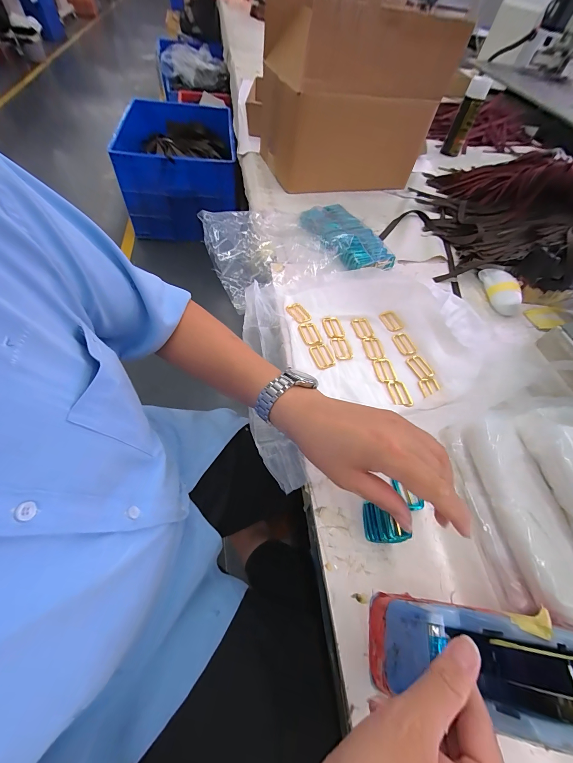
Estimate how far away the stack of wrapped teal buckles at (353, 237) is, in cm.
62.8
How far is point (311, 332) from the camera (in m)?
0.491
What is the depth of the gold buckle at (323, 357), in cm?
46.8
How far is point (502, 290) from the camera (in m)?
0.583
